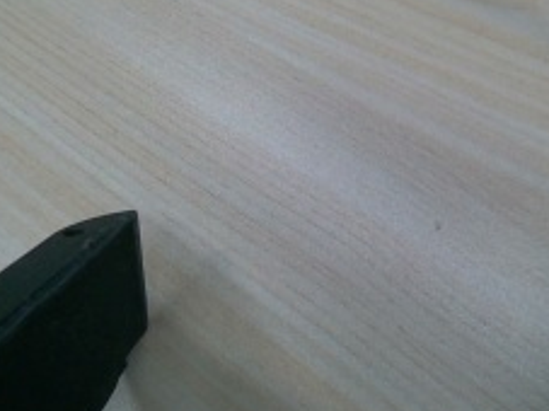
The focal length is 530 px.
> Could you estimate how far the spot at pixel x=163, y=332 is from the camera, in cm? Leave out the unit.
10.4
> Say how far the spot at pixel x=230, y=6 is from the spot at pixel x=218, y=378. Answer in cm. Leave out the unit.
9.1
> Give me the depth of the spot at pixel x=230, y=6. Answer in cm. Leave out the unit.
13.6
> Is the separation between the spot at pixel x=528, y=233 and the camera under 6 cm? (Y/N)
N
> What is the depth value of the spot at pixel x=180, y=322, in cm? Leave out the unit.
10.4
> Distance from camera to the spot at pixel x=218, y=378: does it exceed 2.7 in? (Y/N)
Y
